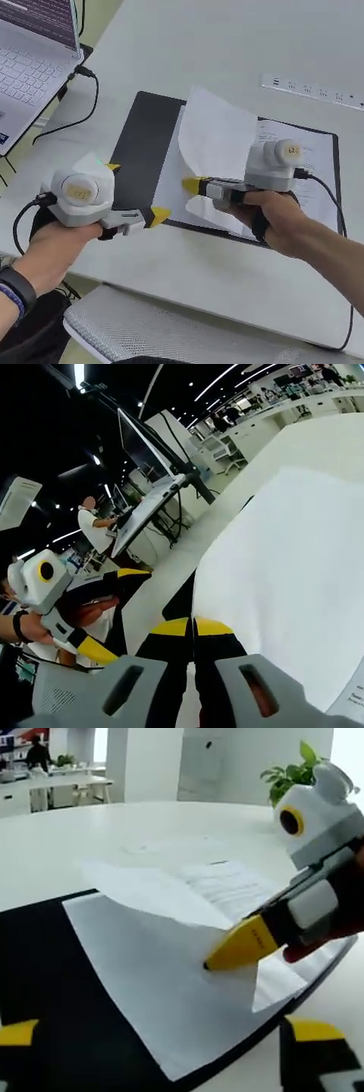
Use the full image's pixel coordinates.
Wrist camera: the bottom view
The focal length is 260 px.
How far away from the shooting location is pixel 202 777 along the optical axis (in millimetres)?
3237

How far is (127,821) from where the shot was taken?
2.559ft

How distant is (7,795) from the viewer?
1.663m

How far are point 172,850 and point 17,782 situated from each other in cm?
285.2

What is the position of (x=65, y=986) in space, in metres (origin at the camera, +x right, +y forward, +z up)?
(-0.115, 0.228, -0.077)

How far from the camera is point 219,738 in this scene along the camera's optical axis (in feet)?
9.258

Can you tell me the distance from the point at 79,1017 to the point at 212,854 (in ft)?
1.578

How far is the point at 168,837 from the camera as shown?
2.205ft

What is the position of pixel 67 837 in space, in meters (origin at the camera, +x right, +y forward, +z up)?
(-0.299, 0.608, 0.194)

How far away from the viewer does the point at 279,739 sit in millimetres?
2255

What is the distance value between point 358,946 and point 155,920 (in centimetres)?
32.7

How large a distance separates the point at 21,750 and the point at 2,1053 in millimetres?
5823

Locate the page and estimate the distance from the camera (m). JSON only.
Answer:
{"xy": [172, 968], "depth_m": 0.268}

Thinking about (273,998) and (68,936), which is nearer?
(273,998)

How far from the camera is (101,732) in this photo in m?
5.295

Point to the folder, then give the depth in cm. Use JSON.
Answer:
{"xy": [51, 994], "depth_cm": 21.7}

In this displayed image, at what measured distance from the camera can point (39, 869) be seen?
17.07 inches

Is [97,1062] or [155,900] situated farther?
[155,900]

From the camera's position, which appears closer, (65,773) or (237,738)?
(237,738)
